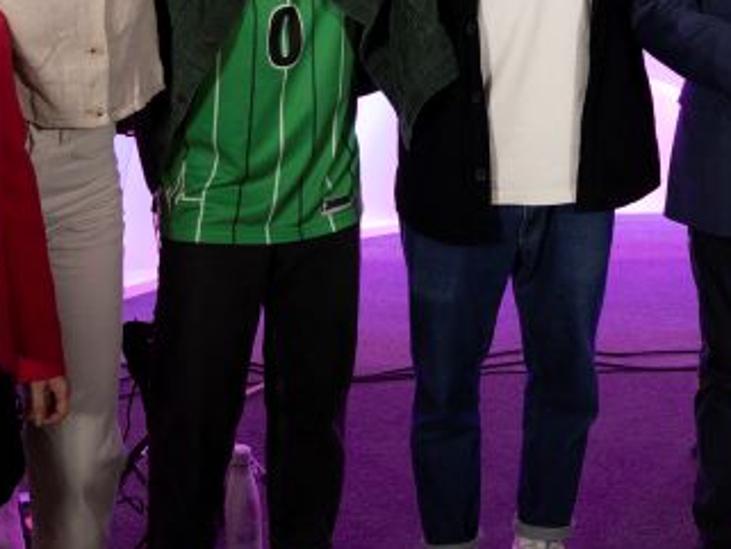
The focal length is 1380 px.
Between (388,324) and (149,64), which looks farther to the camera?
(388,324)

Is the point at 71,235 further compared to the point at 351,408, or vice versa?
the point at 351,408

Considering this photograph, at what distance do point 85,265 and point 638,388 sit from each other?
8.04 feet

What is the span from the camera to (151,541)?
269 centimetres

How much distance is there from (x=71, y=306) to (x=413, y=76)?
73cm

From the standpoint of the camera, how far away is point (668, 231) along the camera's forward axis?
654 cm

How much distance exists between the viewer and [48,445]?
2544 millimetres

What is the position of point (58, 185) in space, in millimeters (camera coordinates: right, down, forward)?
(-526, -155, 2421)

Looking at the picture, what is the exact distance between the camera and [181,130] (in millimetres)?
2475

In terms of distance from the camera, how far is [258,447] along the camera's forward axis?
158 inches

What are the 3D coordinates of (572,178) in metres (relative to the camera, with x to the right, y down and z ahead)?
(0.40, -0.18, 2.61)

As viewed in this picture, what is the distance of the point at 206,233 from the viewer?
8.18 feet

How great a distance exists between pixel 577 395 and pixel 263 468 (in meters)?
1.17

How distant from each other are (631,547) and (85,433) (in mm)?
1430

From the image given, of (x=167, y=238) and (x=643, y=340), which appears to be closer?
(x=167, y=238)

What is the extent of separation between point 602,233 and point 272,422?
0.74 m

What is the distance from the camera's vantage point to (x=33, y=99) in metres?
2.37

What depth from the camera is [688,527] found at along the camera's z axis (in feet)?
11.2

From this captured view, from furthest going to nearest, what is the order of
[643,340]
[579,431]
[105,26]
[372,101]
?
[372,101], [643,340], [579,431], [105,26]

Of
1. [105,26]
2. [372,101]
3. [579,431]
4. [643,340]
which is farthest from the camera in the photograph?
[372,101]

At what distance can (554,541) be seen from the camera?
294 centimetres

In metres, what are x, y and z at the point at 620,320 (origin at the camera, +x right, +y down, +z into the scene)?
(0.97, 0.17, 5.25)

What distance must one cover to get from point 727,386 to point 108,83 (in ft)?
4.34
